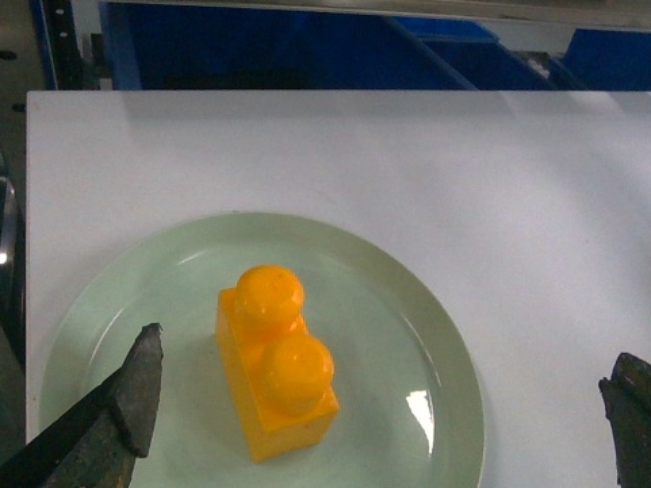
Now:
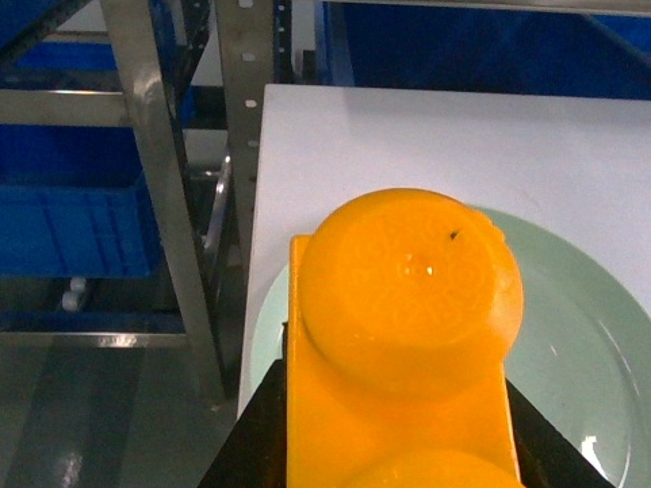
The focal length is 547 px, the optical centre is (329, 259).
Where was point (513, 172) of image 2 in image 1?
[309, 171]
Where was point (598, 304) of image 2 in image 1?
[397, 298]
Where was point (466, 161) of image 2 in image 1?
[261, 164]
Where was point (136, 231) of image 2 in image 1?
out of view
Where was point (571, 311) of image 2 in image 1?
[374, 308]
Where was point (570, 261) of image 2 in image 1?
[367, 260]
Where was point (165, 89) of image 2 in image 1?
out of view
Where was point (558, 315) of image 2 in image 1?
[362, 314]
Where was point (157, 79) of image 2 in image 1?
out of view
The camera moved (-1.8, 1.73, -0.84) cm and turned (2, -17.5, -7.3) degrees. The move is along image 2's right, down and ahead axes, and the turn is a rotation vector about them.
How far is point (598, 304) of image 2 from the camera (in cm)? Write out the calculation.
Match in image 1: (397, 298)
Lens distortion: small
Corrected for the turn = (397, 298) rotated by (-2, 17.5, 7.3) degrees = (572, 342)
Parallax in y = 342 - 304 = 38 px
Pixels from centre = 342 - 259 = 83 px
Depth = (focal length · move down - pixels from centre · move ahead) / parallax = (547 · 1.73 - 83 · (-0.84)) / 38 = (946.31 - (-69.72)) / 38 = 1016.03 / 38 = 26.7 cm
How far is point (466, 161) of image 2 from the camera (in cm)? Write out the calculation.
Match in image 1: (261, 164)
Lens distortion: small
Corrected for the turn = (261, 164) rotated by (-2, 17.5, 7.3) degrees = (441, 185)
Parallax in x = 441 - 466 = -25 px
Pixels from centre = 441 - 329 = 112 px
Depth = (focal length · move right - pixels from centre · move ahead) / parallax = (547 · (-1.8) - 112 · (-0.84)) / (-25) = (-984.6 - (-94.08)) / (-25) = -890.52 / (-25) = 35.6 cm
